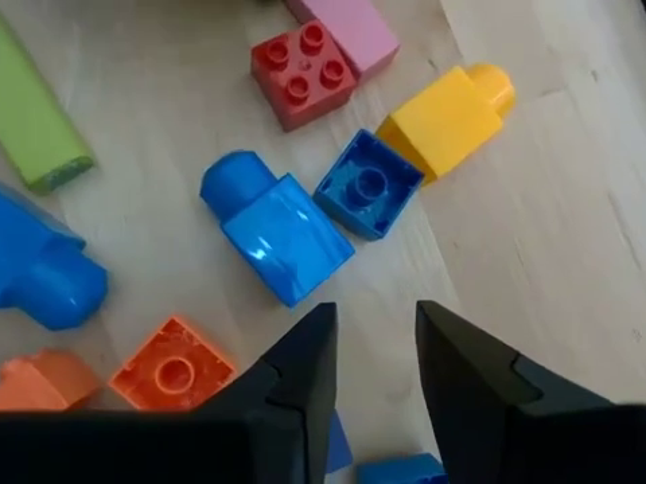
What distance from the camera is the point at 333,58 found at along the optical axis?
171mm

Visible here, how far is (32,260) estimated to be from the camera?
0.463 ft

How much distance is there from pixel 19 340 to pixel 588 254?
246 millimetres

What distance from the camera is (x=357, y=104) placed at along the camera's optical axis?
7.66 inches

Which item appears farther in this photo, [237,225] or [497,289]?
[497,289]

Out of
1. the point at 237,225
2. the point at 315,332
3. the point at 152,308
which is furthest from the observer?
the point at 152,308

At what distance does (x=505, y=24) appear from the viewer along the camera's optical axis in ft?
0.693

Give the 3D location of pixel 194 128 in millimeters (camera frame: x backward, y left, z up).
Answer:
(-182, 53, 47)

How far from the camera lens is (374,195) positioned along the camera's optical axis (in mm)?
172

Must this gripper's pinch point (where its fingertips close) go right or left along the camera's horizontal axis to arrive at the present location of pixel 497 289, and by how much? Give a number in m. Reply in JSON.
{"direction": "right", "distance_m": 0.066}

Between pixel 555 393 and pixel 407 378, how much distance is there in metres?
0.129

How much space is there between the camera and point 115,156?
6.92 inches

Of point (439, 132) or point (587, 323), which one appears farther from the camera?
point (587, 323)

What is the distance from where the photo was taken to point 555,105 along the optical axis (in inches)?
8.30

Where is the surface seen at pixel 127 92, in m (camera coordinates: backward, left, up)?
(-0.179, 0.080, 0.061)

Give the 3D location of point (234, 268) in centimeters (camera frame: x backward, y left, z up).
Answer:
(-17.9, 3.6, -1.1)

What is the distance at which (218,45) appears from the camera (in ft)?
0.615

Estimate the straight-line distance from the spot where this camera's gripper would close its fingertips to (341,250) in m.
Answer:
0.049

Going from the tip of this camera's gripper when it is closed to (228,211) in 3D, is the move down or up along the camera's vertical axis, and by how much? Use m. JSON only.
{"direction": "up", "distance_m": 0.030}

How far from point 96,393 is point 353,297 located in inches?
4.13

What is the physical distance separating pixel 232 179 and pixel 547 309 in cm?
15.2

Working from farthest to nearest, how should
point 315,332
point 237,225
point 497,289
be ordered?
point 497,289, point 237,225, point 315,332

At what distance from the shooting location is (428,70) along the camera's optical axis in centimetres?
20.2

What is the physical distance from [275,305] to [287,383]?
115mm

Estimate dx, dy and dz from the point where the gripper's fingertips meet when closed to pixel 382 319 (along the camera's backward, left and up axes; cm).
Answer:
(-7.8, -1.3, -1.4)

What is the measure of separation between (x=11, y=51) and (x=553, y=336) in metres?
0.251

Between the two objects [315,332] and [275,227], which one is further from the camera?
[275,227]
